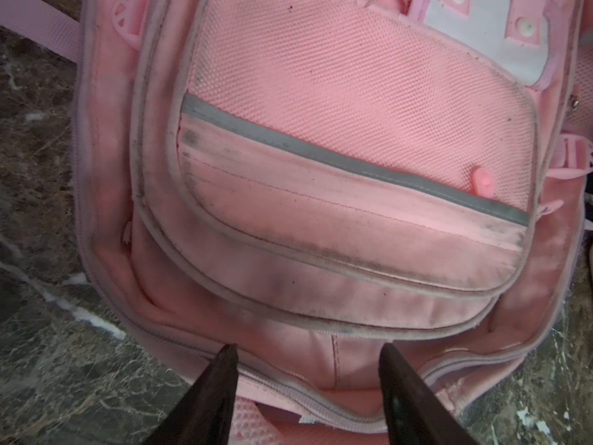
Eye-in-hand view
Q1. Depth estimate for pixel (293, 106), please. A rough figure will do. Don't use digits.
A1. one hundred thirty-one millimetres

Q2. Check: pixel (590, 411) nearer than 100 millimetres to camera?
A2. no

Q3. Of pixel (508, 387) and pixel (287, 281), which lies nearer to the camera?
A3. pixel (287, 281)

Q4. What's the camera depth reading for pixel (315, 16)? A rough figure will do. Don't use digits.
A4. one hundred thirty-seven millimetres

